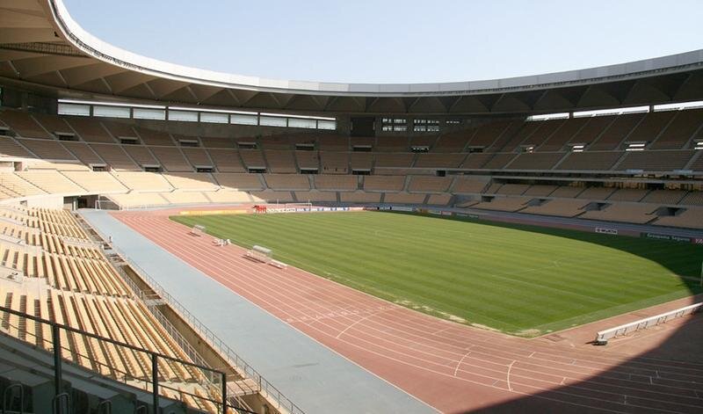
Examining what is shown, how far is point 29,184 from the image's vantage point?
39250 millimetres

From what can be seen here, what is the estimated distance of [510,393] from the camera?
11.3 m

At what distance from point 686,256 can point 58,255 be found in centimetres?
3065

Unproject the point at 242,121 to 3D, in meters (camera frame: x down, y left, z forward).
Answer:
(-10.84, 13.80, 65.44)

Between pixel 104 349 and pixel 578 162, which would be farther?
pixel 578 162

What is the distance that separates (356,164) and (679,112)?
3519 centimetres

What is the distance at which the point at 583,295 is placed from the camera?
19.3 m

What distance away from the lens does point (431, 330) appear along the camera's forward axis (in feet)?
49.5

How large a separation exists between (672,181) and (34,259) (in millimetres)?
44954

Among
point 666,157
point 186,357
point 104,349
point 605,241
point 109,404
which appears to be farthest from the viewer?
point 666,157

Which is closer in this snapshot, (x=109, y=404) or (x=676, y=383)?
(x=109, y=404)

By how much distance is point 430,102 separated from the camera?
61625 millimetres

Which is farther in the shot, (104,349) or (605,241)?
(605,241)

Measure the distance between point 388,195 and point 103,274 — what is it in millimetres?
43887

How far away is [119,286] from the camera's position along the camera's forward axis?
17500 mm

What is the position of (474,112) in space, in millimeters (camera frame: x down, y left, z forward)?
(-11369, -14790, 61625)

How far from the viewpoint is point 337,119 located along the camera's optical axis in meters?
69.4

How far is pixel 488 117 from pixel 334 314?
175 feet

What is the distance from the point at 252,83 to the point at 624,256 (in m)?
37.0

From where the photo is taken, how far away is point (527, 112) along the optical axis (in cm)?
5931

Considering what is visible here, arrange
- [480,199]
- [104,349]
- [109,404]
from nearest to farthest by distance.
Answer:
[109,404]
[104,349]
[480,199]

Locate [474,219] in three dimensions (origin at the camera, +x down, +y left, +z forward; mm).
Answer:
(1094, -10980, 45750)

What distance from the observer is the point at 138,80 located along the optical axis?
45.6 meters
